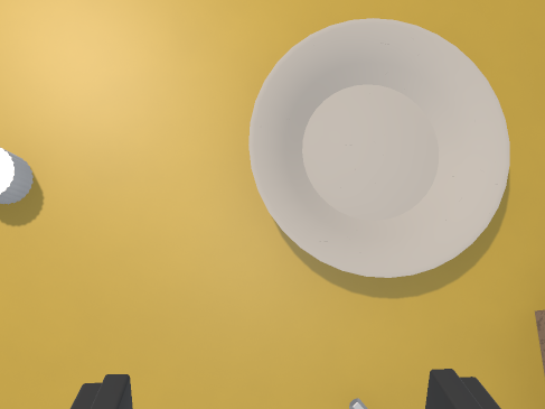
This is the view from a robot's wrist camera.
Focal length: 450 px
true distance the spot at (52,388) to the plate near (379,148) (mm) = 231
the spot at (182,192) ↔ the spot at (231,90) distance (mm) = 68
the plate near (379,148) observed depth (mm) = 270
sensor-to-spot at (520,276) distance (mm) = 274
